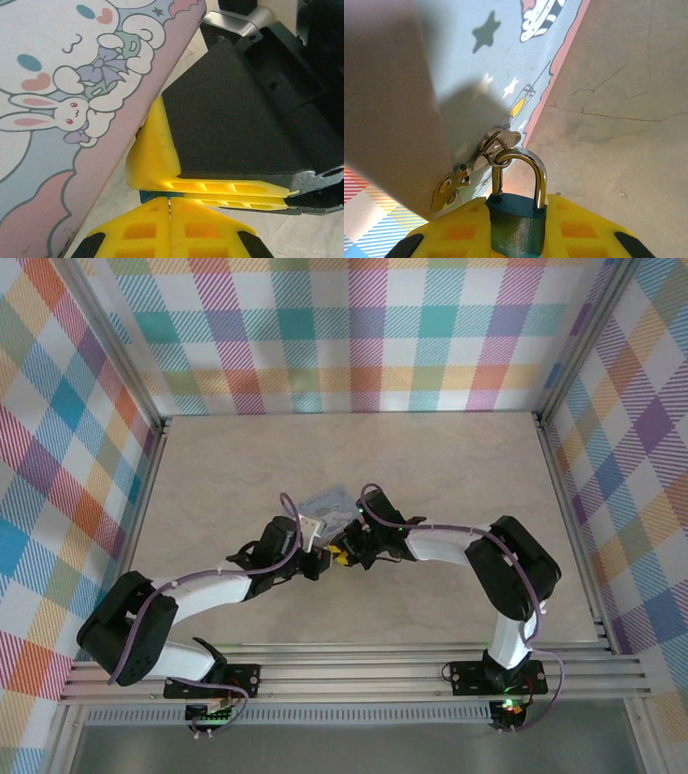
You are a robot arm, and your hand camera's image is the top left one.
**What is the depth value of the cartoon-printed tin seen at (59, 81) (cm)?**
6.8 cm.

**Q: distance between the cartoon-printed tin seen at (59, 81) and the point at (181, 79) (cm)?**
4.3 cm.

**I need to know: is the point at (181, 79) over 10 cm from the camera? Write 1 for yes and 0 for no.**
0

**Estimate, in the real 3D scene, the distance from the point at (123, 59) to the point at (25, 120). Answer in cm.**
3.8 cm.

**Give me the range from the camera to the point at (25, 120). Answer in cm.**
6.3 cm.

